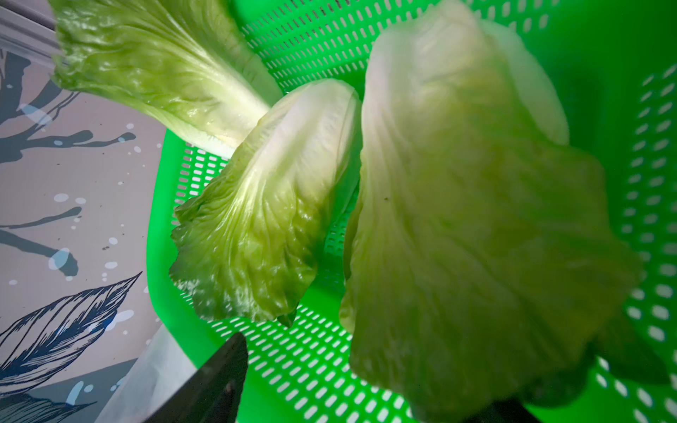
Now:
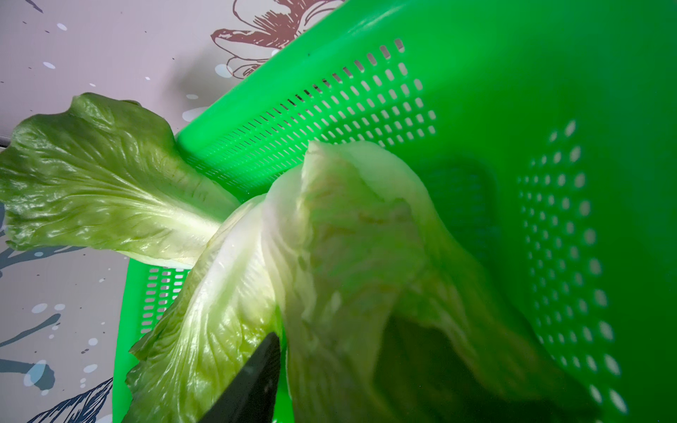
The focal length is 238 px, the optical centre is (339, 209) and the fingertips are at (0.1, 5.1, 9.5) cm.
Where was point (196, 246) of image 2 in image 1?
[240, 128]
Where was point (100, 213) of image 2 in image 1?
[152, 58]
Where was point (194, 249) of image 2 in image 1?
[238, 131]
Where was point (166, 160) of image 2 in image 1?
[221, 18]
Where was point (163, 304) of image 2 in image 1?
[195, 188]
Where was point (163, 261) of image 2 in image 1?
[204, 139]
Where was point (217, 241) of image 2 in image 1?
[273, 117]
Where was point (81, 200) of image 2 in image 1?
[135, 35]
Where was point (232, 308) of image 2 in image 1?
[288, 182]
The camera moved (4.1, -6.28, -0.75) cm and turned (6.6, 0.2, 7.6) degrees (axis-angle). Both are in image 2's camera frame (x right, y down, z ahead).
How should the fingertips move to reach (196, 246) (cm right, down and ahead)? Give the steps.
Match in image 1: (240, 128)
Lens distortion: small, but non-square pixels can throw off triangulation
Estimated depth ≈ 22.0 cm
Right of the camera = (x - centre x) * depth / focal length = (196 - 339) * 22.0 / 238 = -13.2 cm
Down from the camera = (y - centre y) * depth / focal length = (246 - 209) * 22.0 / 238 = 3.4 cm
From the fingertips = (right, down, depth) - fingertips = (-13.2, 3.4, 22.0) - (0.1, 5.1, 9.5) = (-13.3, -1.7, 12.5) cm
Would the fingertips close on that exact spot? no
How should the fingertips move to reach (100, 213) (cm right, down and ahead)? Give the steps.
Match in image 1: (152, 58)
Lens distortion: small, but non-square pixels can throw off triangulation
Estimated depth ≈ 17.9 cm
Right of the camera = (x - centre x) * depth / focal length = (100 - 339) * 17.9 / 238 = -18.0 cm
Down from the camera = (y - centre y) * depth / focal length = (213 - 209) * 17.9 / 238 = 0.3 cm
From the fingertips = (right, down, depth) - fingertips = (-18.0, 0.3, 17.9) - (0.1, 5.1, 9.5) = (-18.1, -4.8, 8.4) cm
Would the fingertips close on that exact spot? no
